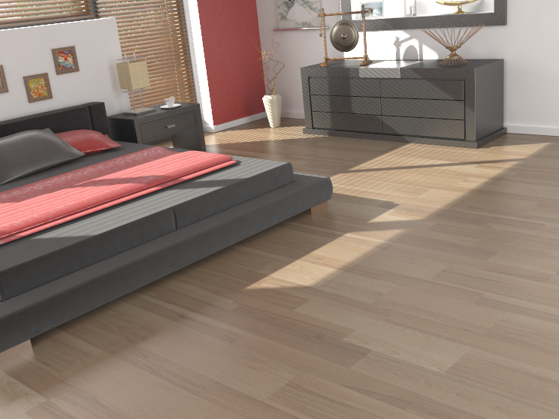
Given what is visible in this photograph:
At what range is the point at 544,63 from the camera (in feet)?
16.7

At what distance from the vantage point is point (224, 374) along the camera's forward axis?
2406mm

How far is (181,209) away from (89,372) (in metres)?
1.10

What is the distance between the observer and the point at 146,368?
2501 millimetres

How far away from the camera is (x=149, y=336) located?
9.00 feet

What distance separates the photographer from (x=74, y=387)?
242 centimetres

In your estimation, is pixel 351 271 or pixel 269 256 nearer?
pixel 351 271

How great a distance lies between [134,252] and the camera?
3.15m

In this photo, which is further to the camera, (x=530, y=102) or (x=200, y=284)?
(x=530, y=102)

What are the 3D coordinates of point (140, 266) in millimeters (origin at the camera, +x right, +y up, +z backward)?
(-638, -260, -3066)

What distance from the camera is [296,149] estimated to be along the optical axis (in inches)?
221

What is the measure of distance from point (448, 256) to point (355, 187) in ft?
4.34

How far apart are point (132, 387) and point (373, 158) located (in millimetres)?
3166

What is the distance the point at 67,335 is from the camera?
9.26 feet

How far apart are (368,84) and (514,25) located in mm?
1225

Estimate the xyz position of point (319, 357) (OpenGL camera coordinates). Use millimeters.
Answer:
(148, -545, -2444)

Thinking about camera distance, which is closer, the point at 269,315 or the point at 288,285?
the point at 269,315

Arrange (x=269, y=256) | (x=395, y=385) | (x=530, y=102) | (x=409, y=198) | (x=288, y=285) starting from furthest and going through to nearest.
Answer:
(x=530, y=102)
(x=409, y=198)
(x=269, y=256)
(x=288, y=285)
(x=395, y=385)

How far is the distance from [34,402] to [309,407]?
0.98 m

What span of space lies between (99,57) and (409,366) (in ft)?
13.6

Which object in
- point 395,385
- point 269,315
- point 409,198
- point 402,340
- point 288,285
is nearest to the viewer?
point 395,385

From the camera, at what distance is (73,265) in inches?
117

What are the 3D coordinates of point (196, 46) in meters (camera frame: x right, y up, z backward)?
(-0.81, 1.59, -6.51)
